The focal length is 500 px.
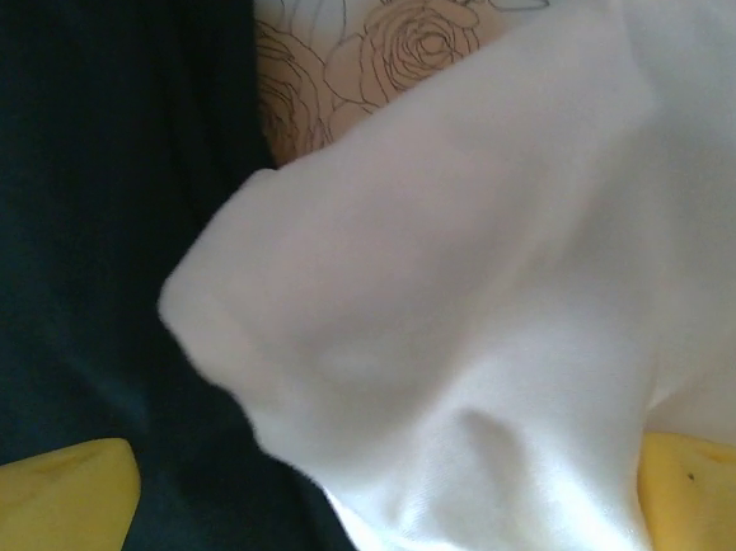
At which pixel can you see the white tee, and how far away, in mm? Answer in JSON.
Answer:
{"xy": [476, 285], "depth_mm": 95}

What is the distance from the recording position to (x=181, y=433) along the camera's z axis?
0.119 m

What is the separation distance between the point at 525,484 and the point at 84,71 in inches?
5.03

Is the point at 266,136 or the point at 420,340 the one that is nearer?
the point at 420,340

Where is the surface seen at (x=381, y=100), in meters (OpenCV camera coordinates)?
(0.003, -0.039, 0.110)

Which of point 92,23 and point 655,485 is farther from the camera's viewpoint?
point 92,23

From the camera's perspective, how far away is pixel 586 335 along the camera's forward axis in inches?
3.63

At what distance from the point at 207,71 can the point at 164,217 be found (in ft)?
0.112

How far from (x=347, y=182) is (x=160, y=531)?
9.7cm

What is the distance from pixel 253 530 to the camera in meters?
0.120

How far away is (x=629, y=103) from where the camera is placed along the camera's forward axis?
3.69 inches

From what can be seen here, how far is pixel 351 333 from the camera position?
0.093 m

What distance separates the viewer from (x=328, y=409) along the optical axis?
93mm

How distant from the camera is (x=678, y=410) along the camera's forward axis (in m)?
0.100

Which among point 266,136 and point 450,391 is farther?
point 266,136

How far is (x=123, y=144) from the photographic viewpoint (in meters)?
0.111

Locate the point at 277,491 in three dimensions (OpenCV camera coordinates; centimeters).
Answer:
(-2.2, 5.3, 12.2)

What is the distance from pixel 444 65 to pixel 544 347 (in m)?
0.063
